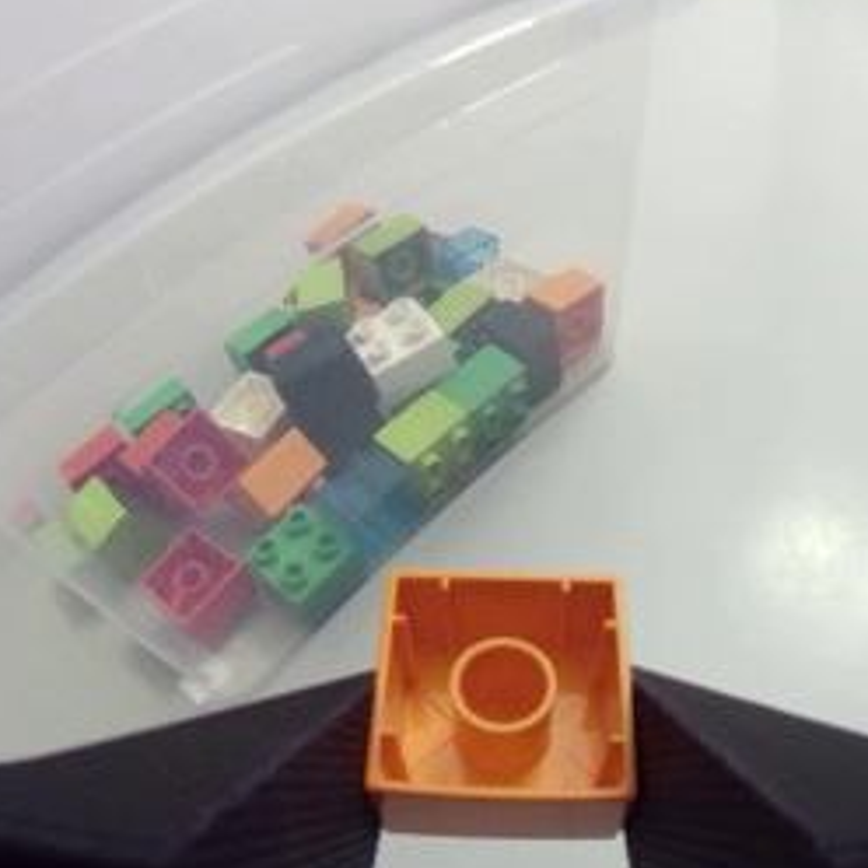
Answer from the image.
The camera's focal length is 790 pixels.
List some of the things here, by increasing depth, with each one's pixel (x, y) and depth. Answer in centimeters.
green toy block: [96, 519], 18.0 cm
red toy block: [183, 463], 19.4 cm
green toy block: [393, 257], 20.7 cm
red toy block: [197, 586], 22.6 cm
white toy block: [400, 344], 23.4 cm
green toy block: [309, 558], 25.9 cm
blue toy block: [372, 495], 26.8 cm
green toy block: [432, 435], 27.6 cm
green toy block: [491, 390], 28.8 cm

